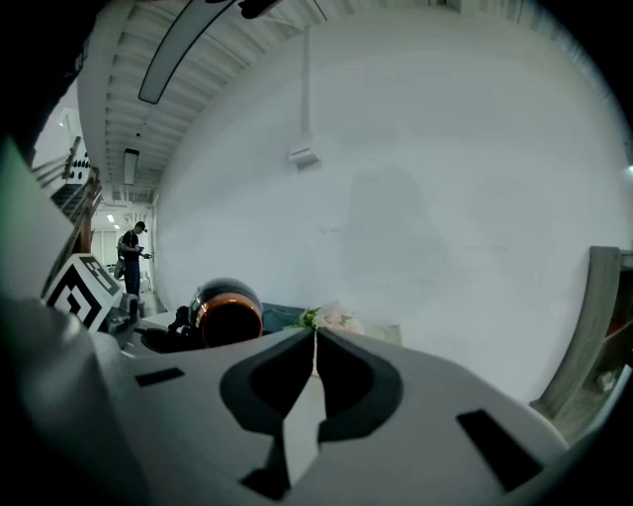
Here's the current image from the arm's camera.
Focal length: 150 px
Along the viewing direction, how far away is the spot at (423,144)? 288 millimeters
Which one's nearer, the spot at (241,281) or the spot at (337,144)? The spot at (337,144)
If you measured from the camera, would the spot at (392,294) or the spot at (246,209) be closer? The spot at (392,294)
